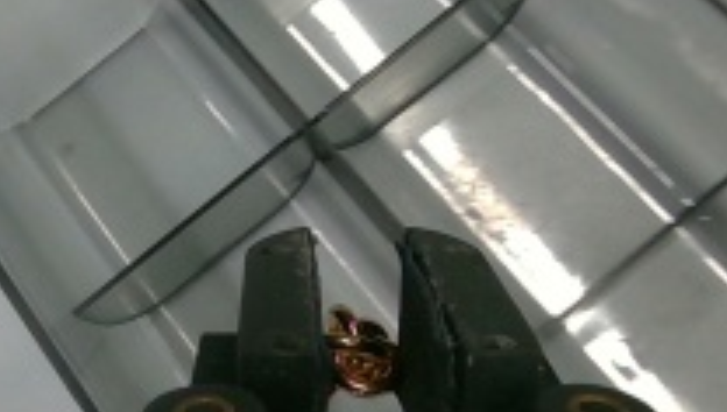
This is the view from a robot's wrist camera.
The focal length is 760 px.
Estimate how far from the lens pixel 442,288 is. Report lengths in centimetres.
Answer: about 9 cm
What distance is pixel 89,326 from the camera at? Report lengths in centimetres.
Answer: about 15 cm
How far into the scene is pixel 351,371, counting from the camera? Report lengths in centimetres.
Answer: about 9 cm
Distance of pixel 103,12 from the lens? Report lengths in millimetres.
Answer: about 193 mm
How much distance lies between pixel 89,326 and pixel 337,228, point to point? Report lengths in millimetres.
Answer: about 56 mm
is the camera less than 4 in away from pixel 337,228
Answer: no
